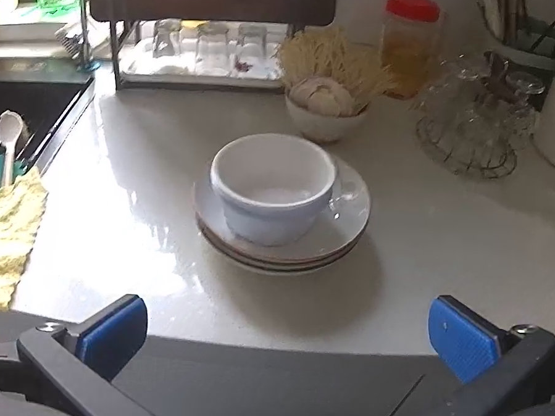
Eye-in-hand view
Should the camera swing left or right to carry the red-lidded jar away from the centre of the view?
Left.

If this photo were flipped left-to-right, on which side would the red-lidded jar appear, left or right?
Left.

